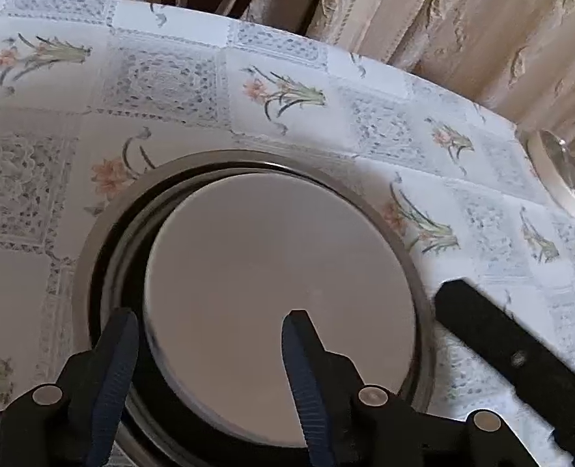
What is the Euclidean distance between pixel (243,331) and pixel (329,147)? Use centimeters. 20 centimeters
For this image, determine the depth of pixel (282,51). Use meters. 0.34 meters
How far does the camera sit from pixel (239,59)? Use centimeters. 32 centimeters
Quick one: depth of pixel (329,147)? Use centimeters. 30 centimeters
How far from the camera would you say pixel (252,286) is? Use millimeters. 145 millimeters
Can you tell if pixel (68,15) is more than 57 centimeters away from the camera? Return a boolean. false
